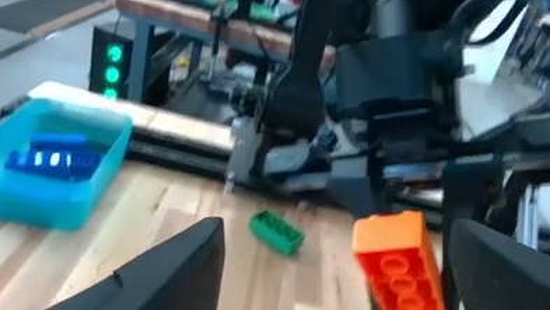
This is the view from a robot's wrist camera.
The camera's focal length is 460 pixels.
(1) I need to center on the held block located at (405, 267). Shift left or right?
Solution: right
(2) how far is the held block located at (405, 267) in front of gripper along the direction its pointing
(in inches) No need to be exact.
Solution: 3 inches
